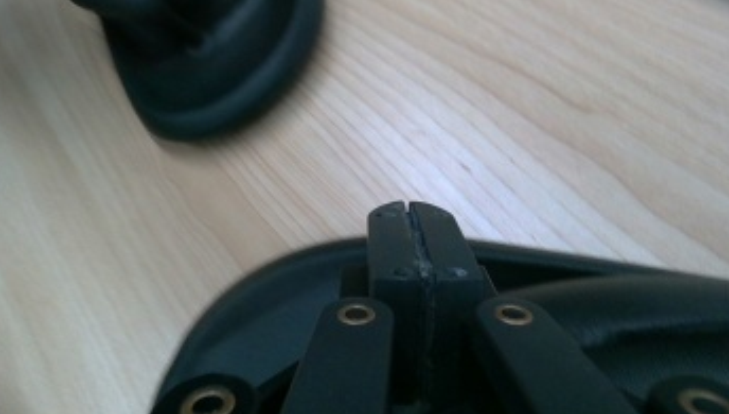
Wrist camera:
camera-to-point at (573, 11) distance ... 0.192 metres
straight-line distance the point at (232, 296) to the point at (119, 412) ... 0.062 metres
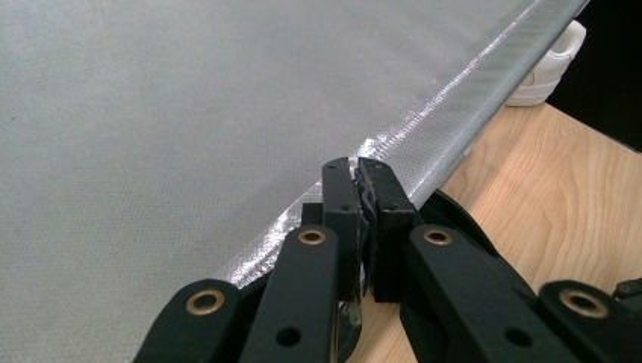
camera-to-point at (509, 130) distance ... 0.439 metres
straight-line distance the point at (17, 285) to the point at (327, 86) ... 0.131 metres
